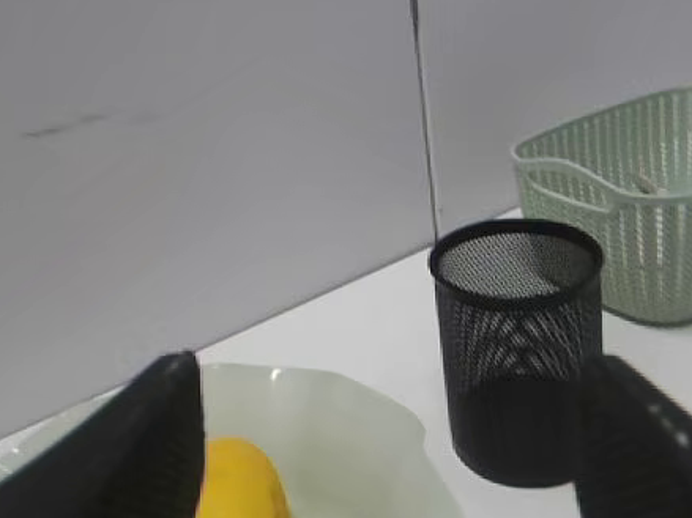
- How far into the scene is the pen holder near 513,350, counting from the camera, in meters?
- The pen holder near 513,350 sits about 0.342 m away.
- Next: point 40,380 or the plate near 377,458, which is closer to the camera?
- I'd say the plate near 377,458.
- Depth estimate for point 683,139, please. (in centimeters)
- About 60.2 cm from the camera.
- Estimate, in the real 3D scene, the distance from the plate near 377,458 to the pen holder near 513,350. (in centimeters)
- Around 7.5 cm.
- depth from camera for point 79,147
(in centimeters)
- Close to 44.1 cm.
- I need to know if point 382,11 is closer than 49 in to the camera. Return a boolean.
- true
